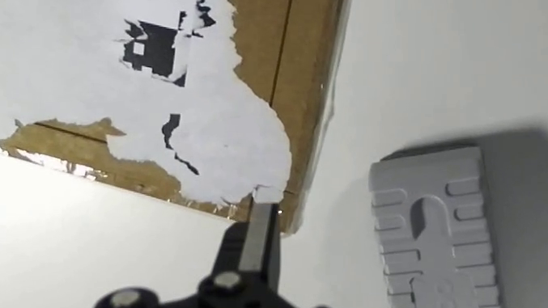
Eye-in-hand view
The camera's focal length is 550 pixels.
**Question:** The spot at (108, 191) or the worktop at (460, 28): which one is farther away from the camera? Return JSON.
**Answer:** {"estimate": "spot at (108, 191)"}

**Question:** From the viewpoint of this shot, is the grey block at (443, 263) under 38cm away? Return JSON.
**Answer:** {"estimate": true}

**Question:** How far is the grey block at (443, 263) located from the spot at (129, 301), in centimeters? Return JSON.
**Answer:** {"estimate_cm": 17.9}

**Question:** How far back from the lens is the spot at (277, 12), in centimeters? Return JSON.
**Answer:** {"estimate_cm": 29.1}

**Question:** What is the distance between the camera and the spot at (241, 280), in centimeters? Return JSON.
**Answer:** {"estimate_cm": 11.5}

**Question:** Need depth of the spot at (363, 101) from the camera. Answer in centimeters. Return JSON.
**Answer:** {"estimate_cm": 29.6}

